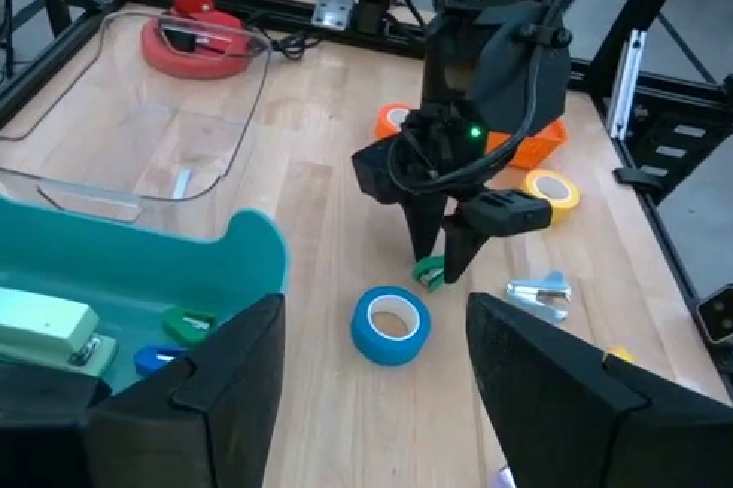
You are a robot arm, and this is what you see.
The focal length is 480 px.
the stapler at (32, 326) axial distance ahead of gripper - 0.165 metres.
end effector lateral offset to the stapler at (32, 326) - Left by 0.198 metres.
required vertical gripper shift to the stapler at (32, 326), wrist frame - Down by 0.108 metres.
